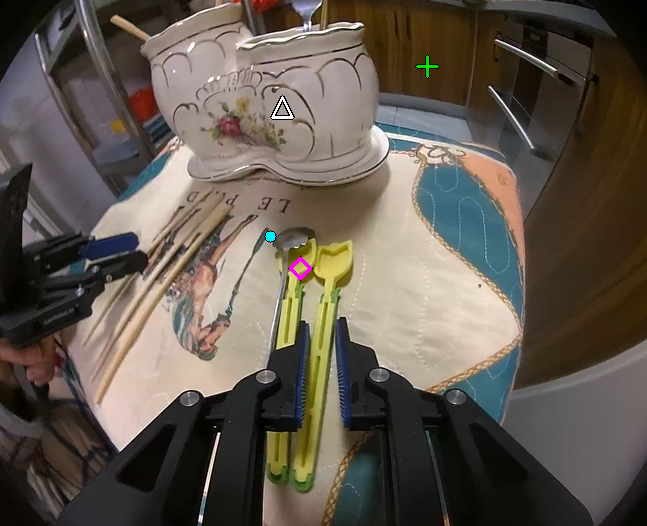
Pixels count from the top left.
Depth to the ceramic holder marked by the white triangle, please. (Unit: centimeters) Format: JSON {"answer_cm": 11.9}
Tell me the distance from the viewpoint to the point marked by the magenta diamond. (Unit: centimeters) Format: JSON {"answer_cm": 14.4}
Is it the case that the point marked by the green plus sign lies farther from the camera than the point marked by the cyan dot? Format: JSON {"answer": true}
